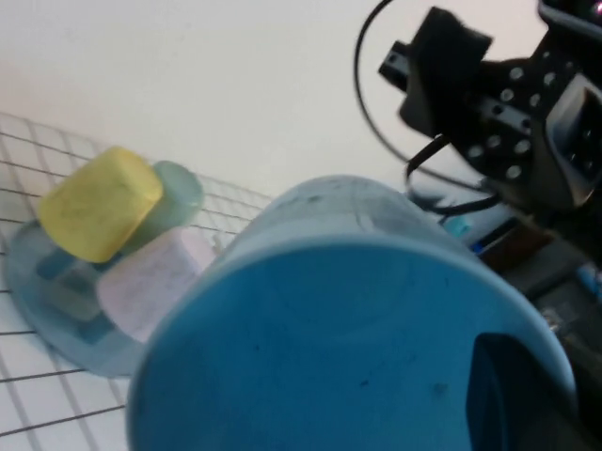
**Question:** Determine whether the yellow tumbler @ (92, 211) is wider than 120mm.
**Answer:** No

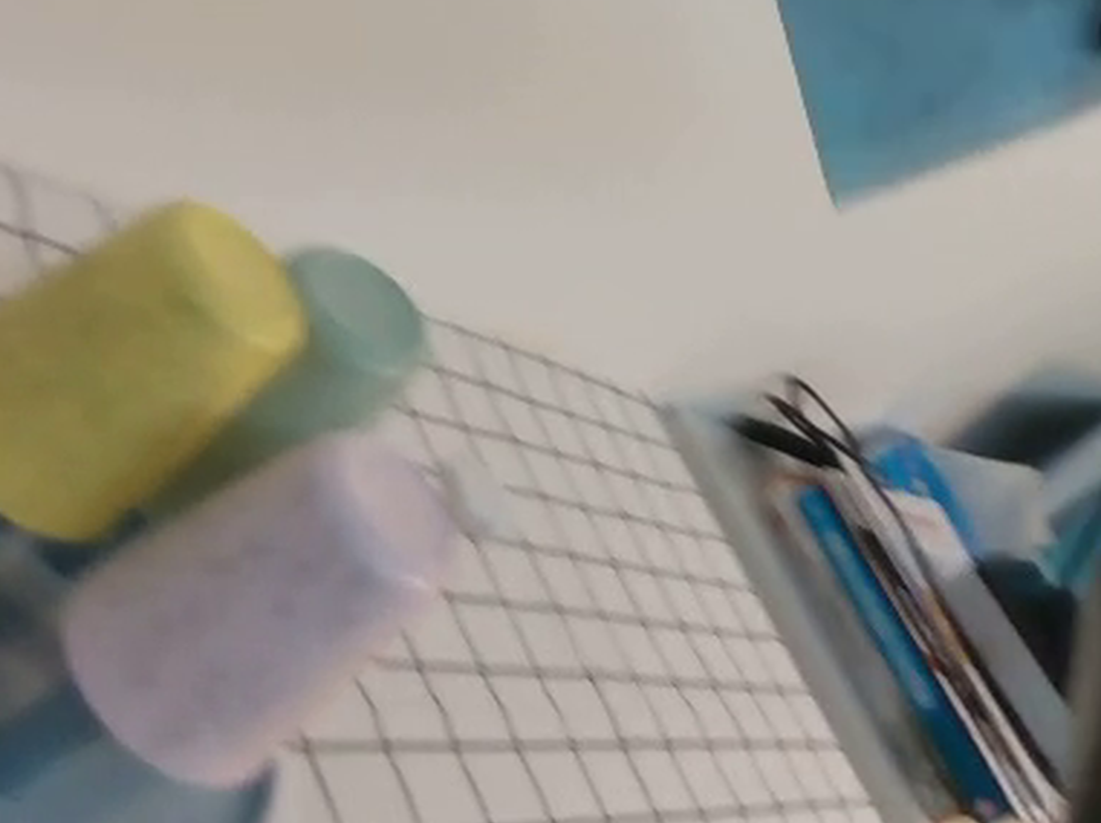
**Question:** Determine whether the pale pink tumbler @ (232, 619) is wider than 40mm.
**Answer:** Yes

